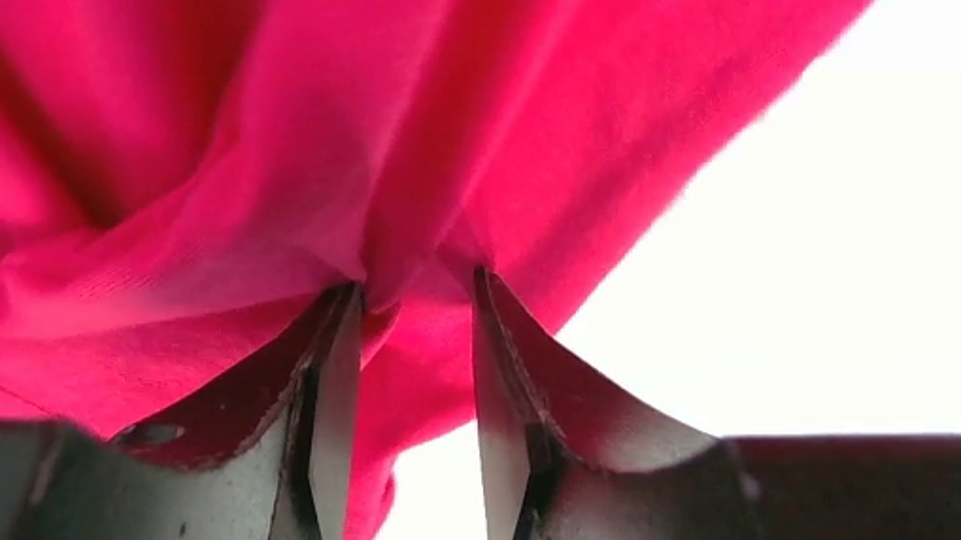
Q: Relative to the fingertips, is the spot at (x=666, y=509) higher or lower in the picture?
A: lower
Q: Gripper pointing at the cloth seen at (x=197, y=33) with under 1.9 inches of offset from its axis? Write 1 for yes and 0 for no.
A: 0
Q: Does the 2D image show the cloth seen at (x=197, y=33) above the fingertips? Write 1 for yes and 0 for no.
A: 1
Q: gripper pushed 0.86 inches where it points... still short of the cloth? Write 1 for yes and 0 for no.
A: 0
